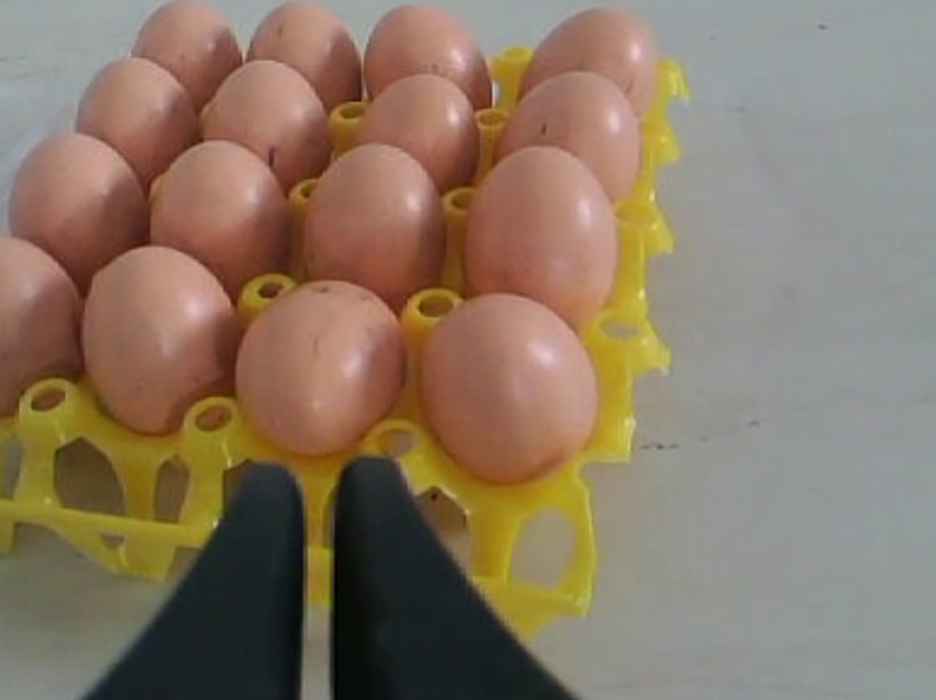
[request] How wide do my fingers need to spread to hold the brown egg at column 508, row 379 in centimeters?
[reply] 4.3
